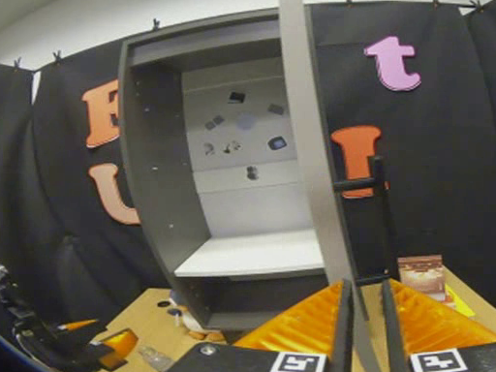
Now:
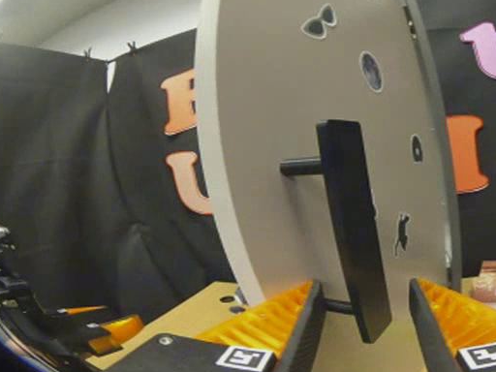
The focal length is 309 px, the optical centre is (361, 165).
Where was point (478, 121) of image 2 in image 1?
[376, 131]
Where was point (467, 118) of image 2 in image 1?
[366, 129]
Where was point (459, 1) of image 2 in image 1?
[370, 15]
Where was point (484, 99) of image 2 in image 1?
[383, 110]
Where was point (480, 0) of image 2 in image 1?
[391, 13]
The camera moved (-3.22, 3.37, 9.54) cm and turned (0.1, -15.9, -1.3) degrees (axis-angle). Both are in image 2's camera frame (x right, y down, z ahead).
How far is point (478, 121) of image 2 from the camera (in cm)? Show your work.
Match in image 1: (376, 131)
Lens distortion: too large to triangulate
Depth ≈ 106.1 cm
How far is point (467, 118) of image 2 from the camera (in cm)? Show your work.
Match in image 1: (366, 129)
Lens distortion: too large to triangulate
Depth ≈ 106.6 cm
